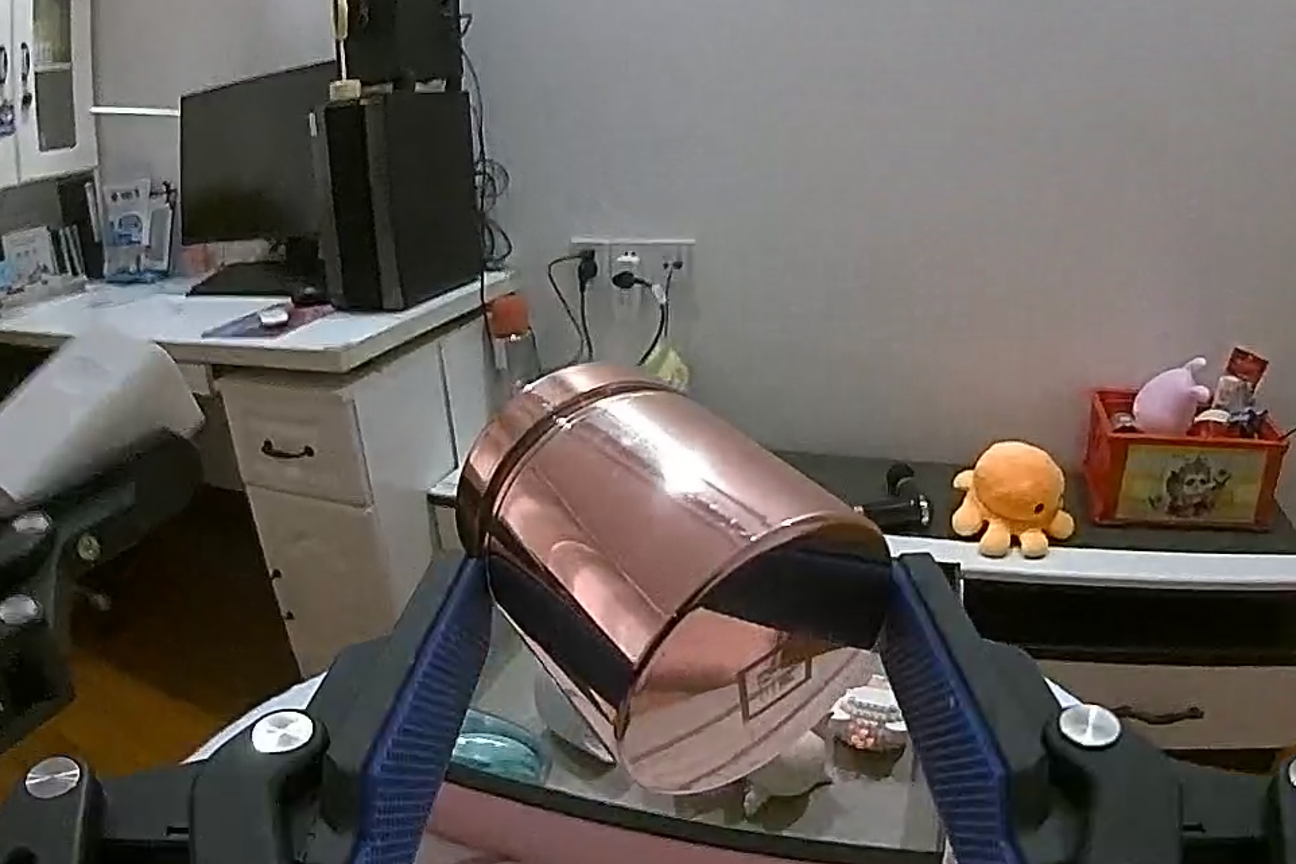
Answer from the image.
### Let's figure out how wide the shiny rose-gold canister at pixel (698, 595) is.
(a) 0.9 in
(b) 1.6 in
b

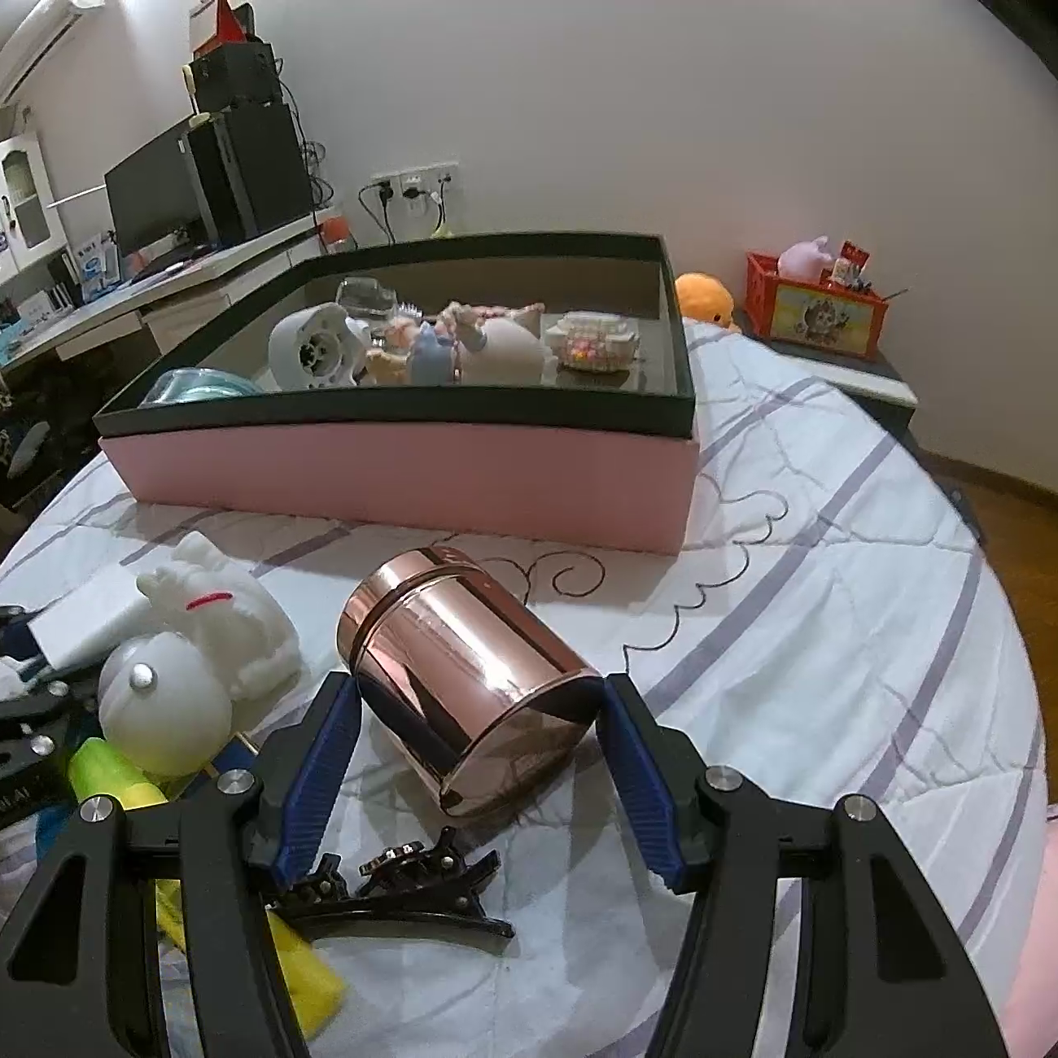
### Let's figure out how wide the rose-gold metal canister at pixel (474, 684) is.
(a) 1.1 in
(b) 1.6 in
b

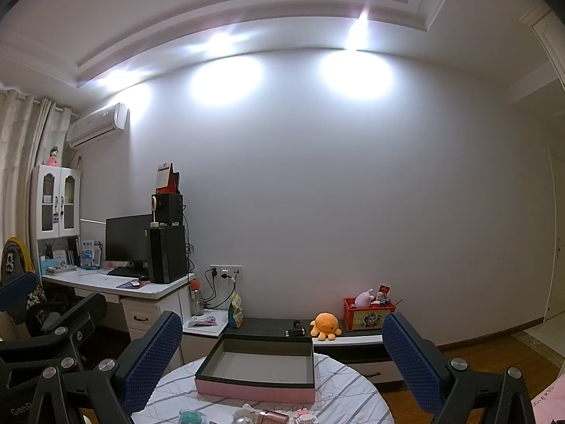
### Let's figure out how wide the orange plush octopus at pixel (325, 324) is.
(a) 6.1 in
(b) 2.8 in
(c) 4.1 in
a

